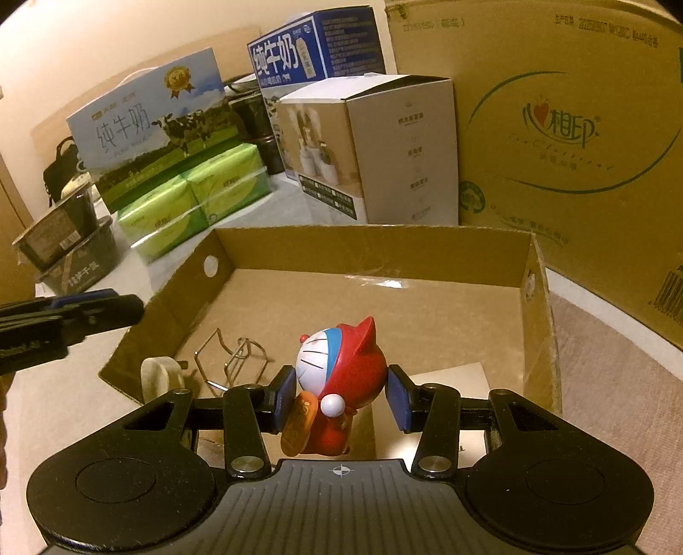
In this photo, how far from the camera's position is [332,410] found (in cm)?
12.1

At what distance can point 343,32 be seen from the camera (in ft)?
0.94

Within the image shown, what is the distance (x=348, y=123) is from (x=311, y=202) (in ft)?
0.48

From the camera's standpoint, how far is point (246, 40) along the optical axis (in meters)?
1.27

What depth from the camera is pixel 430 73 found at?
0.27m

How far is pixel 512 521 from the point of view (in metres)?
0.04

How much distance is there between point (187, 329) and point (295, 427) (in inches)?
9.83

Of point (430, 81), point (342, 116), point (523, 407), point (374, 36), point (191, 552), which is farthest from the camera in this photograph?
point (374, 36)

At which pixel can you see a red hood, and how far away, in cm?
[346,363], 13.0 cm

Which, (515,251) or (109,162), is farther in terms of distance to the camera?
(109,162)

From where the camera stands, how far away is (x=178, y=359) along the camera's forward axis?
0.30 metres

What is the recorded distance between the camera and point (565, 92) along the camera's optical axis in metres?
0.17

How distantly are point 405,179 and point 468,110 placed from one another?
0.334ft

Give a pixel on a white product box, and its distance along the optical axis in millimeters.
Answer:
(384, 150), 252 millimeters

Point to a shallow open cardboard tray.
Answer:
(384, 252)

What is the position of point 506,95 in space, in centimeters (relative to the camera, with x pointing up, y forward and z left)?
(17.9, 21.6, -14.7)

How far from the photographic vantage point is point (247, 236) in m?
0.34

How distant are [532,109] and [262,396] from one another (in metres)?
0.29

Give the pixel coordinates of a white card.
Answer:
(466, 379)

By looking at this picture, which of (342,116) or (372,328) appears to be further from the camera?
(342,116)

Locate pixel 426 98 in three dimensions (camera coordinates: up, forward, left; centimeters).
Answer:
(18.1, 24.6, -7.8)
